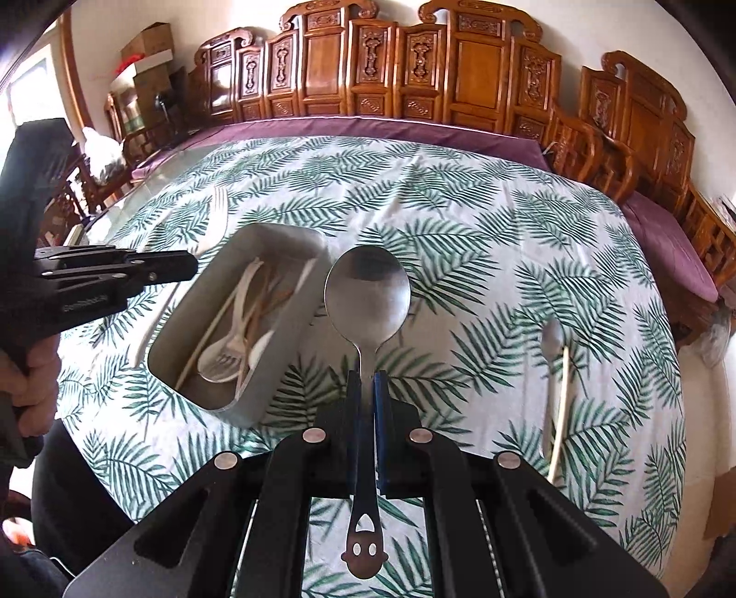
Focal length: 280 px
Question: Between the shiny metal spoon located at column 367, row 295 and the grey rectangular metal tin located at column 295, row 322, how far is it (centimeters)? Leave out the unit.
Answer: 13.0

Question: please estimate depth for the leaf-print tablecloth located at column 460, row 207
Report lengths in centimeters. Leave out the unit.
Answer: 39.8

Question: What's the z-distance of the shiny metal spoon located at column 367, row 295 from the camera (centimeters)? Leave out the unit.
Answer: 14.0

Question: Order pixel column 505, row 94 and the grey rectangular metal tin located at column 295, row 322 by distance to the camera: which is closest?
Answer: grey rectangular metal tin located at column 295, row 322

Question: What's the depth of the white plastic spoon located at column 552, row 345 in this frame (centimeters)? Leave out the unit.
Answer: 25.3

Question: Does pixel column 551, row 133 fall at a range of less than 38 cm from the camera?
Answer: No

